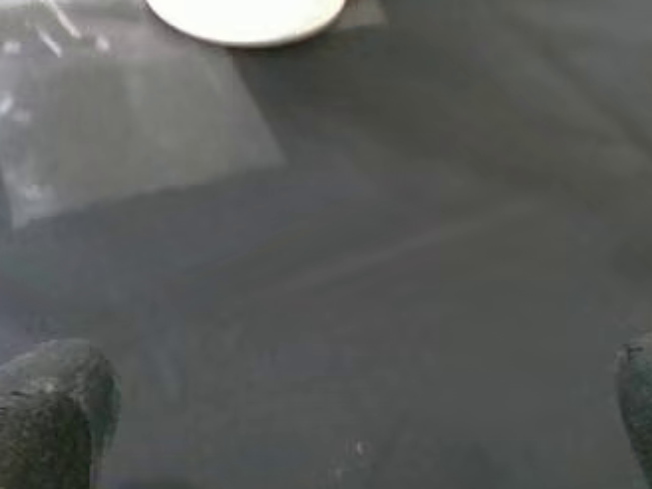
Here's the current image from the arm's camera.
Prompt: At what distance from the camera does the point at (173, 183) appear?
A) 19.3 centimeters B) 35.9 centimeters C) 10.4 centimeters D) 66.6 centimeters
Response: A)

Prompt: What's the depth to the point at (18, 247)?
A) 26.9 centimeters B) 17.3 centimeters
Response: B)

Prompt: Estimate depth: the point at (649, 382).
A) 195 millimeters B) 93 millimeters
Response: B)

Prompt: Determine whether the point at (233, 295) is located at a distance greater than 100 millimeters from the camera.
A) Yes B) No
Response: A)

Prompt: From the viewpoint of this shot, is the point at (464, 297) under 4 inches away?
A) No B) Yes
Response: A)

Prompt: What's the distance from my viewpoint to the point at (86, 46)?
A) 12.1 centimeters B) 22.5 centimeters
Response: B)

